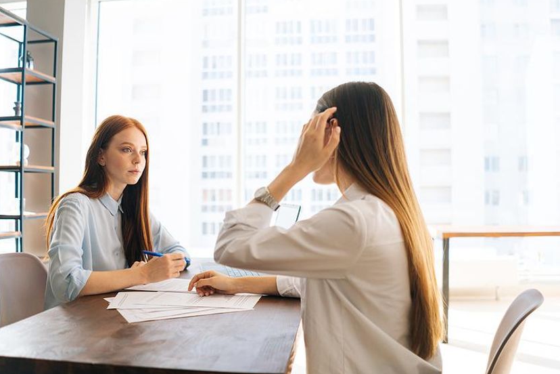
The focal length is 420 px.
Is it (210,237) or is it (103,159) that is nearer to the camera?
(103,159)

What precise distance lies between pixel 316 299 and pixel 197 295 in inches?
16.0

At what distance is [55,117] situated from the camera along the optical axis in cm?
359

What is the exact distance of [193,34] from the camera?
4134mm

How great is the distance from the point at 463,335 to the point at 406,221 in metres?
2.38

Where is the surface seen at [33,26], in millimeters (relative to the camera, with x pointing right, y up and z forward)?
(-1979, 1290, 3358)

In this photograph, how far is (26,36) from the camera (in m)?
3.23

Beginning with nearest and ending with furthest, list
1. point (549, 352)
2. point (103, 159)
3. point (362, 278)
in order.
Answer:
point (362, 278) < point (103, 159) < point (549, 352)

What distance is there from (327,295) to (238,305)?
28 centimetres

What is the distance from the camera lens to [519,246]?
3957mm

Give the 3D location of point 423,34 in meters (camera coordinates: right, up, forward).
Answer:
(1.36, 1.44, 3.96)

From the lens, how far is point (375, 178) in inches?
37.2

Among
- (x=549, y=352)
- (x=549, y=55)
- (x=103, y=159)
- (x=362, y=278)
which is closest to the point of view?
(x=362, y=278)

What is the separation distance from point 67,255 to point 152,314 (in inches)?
18.0

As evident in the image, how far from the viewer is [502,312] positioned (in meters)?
3.36

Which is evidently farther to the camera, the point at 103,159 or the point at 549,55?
the point at 549,55

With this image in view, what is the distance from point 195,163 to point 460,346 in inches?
109

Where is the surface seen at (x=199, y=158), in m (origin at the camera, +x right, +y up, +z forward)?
(-0.79, 0.28, 4.18)

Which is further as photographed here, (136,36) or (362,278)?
(136,36)

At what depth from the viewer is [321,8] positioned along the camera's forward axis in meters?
4.04

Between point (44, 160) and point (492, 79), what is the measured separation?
4.13 m

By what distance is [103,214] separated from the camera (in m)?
1.59

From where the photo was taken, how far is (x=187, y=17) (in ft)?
13.6
